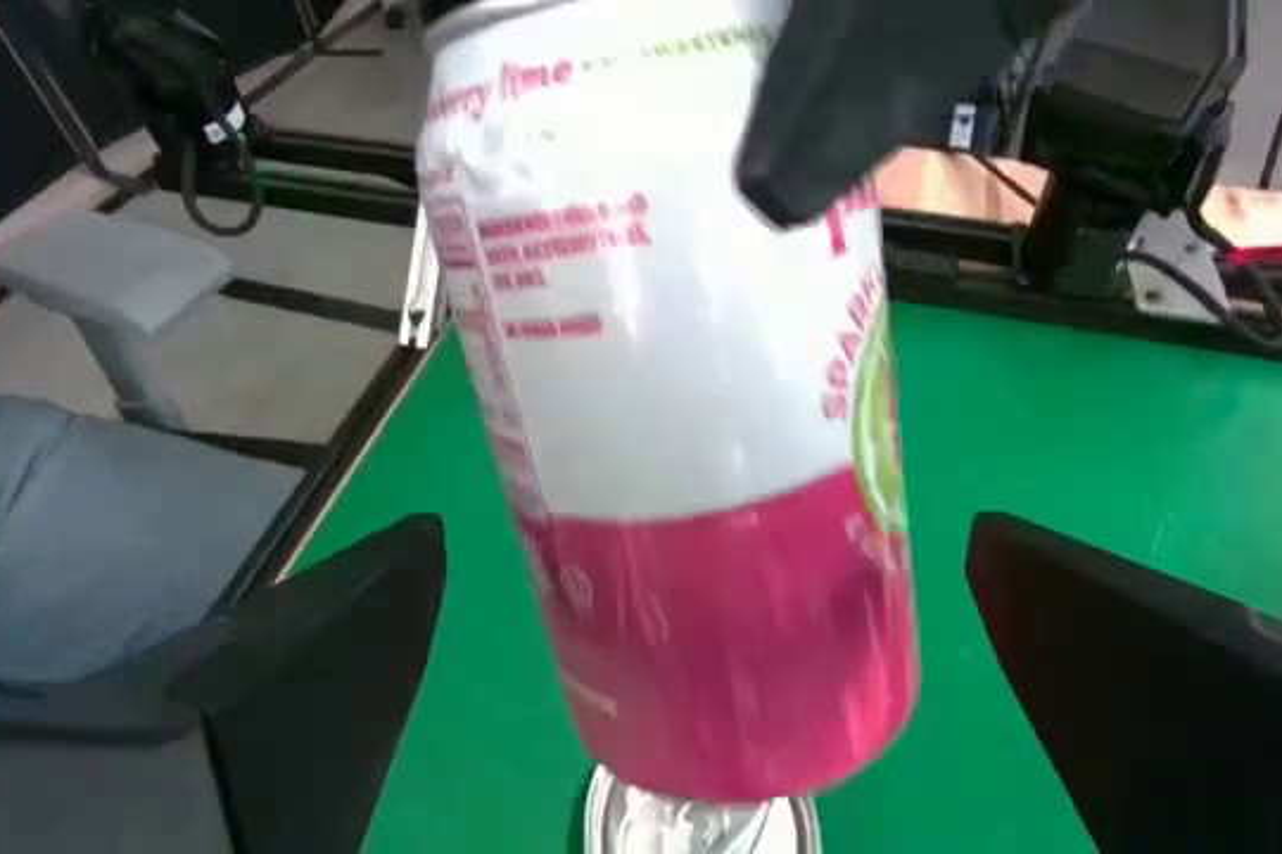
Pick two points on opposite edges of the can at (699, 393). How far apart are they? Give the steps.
Real size ≈ 5.6 cm
Edges: (482, 414), (893, 375)
Size in the image = √((893 - 482)² + (414 - 375)²) = 413 px
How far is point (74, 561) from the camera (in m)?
0.56
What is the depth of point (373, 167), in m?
0.60
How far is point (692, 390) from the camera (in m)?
0.09
